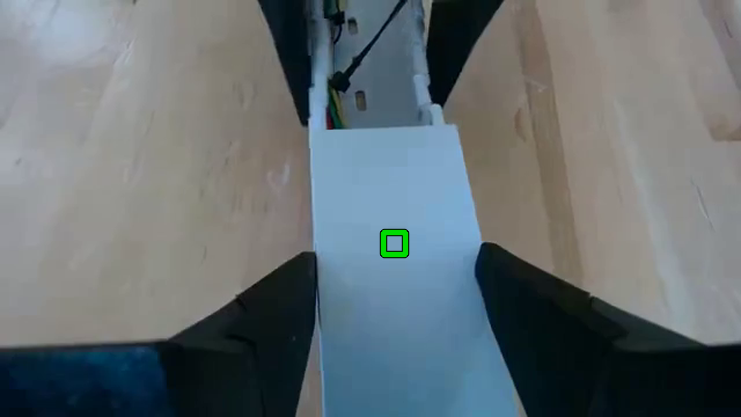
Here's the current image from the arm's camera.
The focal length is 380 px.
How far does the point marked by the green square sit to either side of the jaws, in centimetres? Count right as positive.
-0.4
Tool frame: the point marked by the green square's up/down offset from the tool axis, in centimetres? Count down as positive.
-1.0
